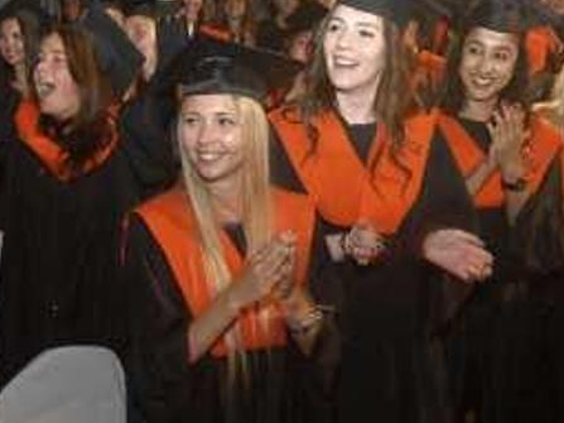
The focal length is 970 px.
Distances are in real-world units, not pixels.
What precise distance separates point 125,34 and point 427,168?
4.41 feet

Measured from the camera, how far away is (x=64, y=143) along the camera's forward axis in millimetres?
3637

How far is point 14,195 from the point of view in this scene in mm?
3737

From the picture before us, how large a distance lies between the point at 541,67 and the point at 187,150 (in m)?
2.66

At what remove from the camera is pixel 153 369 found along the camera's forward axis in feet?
8.70

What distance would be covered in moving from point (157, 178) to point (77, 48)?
0.57 meters

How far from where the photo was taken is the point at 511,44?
3.69 metres

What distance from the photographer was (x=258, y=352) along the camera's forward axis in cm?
279

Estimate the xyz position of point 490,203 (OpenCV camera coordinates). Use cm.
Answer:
(78, -3, 366)

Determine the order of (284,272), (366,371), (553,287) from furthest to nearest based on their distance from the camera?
(553,287)
(366,371)
(284,272)

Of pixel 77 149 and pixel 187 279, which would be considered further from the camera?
pixel 77 149

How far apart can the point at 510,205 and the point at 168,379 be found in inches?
66.4

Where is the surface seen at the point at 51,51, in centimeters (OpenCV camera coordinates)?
(-85, -59, 356)

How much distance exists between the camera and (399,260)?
336 cm

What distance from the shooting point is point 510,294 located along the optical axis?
385cm

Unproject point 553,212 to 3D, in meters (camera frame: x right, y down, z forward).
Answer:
(1.02, 0.01, 3.71)

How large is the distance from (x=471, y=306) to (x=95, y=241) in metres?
1.48

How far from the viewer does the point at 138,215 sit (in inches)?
106

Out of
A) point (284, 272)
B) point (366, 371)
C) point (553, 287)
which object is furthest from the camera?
point (553, 287)

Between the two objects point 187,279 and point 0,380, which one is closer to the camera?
point 187,279

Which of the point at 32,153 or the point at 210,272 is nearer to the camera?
the point at 210,272

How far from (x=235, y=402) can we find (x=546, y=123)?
1807mm

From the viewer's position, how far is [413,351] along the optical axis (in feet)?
11.3
